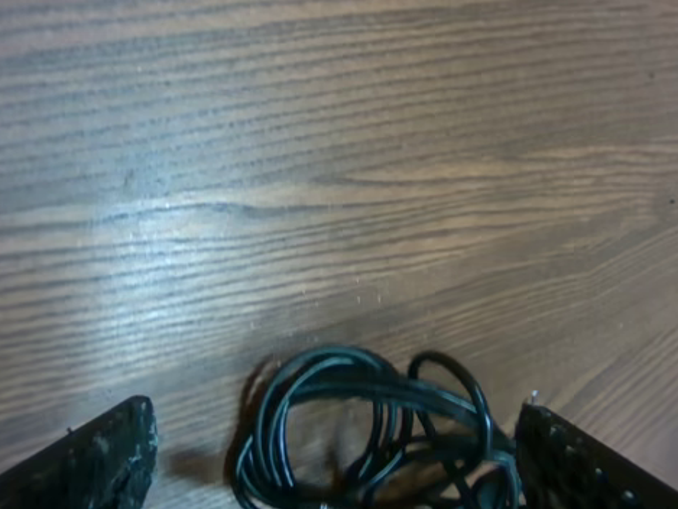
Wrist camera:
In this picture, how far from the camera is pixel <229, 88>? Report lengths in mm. 218 millimeters
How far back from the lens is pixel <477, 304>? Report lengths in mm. 287 millimeters
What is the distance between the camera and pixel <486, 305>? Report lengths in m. 0.290 meters
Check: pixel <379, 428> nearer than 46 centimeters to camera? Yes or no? Yes
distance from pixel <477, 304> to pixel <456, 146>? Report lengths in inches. 3.8 inches
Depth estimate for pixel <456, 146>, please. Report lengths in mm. 287 millimeters
